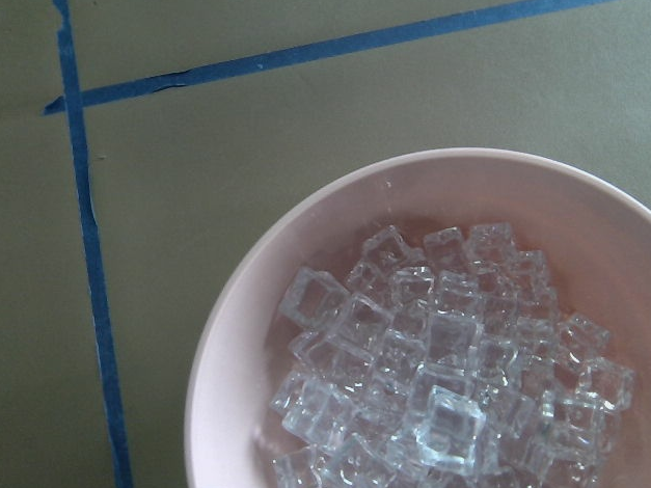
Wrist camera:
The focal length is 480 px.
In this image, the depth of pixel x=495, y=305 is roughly 22.8cm.
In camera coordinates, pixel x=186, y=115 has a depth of 28.5cm.
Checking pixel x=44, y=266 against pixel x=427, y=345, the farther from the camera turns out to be pixel x=44, y=266.
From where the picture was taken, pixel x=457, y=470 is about 21.2cm away.
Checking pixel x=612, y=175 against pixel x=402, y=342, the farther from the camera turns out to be pixel x=612, y=175.
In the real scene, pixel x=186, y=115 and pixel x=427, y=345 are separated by 18.9cm, point to point.
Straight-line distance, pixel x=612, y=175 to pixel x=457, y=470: 18.3cm.
